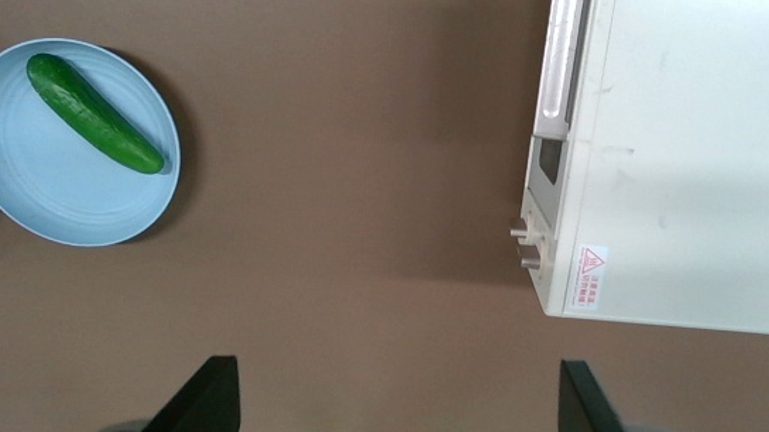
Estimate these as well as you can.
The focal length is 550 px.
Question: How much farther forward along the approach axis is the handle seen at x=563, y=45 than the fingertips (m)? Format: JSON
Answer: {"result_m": 0.261}

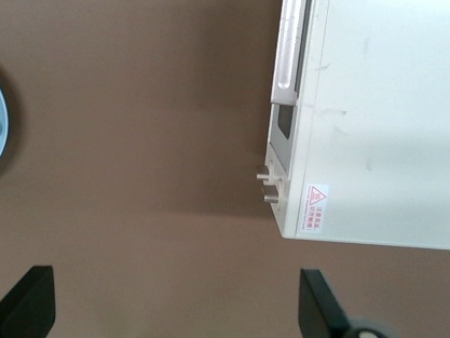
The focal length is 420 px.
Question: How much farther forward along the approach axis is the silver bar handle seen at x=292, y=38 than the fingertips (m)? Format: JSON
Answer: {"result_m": 0.272}

